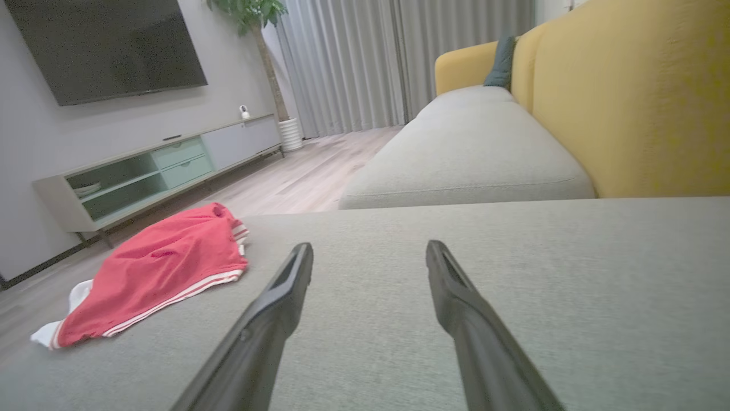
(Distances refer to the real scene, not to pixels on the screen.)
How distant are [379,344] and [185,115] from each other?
3.060m

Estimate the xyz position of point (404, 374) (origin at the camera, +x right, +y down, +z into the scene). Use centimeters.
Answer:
(2.7, 10.3, 19.8)

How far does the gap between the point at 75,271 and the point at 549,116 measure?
243.0cm

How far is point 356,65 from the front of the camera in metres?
3.568

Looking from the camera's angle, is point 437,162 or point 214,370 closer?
point 214,370

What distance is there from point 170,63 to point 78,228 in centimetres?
153.8

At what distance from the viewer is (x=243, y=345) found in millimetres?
65

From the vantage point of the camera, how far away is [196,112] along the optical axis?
2634 mm

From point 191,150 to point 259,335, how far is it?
262.4cm

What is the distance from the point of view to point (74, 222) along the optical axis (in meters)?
1.665

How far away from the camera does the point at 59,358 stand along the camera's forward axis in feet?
1.017

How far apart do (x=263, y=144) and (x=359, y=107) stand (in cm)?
150.5

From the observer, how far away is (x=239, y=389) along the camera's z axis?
59 millimetres

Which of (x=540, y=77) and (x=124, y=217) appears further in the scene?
(x=124, y=217)

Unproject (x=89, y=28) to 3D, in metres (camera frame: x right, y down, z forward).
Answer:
(-1.870, -1.357, 1.771)

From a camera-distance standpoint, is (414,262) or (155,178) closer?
(414,262)

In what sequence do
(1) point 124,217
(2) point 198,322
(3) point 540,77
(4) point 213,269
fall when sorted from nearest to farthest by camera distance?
(2) point 198,322 → (4) point 213,269 → (3) point 540,77 → (1) point 124,217

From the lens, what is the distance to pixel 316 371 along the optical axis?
0.216 m

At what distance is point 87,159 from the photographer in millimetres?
1879

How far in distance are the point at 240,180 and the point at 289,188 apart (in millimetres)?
885

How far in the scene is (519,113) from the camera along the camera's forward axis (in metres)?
1.088

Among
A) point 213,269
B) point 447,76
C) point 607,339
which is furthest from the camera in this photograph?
point 447,76

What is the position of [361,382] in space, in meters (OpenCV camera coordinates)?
(-0.003, 0.110, 0.200)
